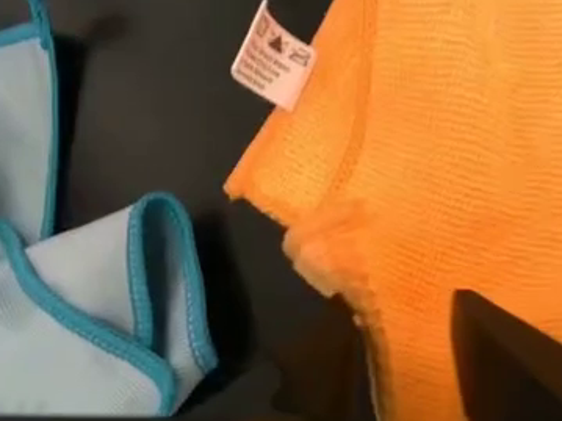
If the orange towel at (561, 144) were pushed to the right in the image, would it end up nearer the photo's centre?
No.
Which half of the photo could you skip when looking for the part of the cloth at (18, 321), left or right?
Right.
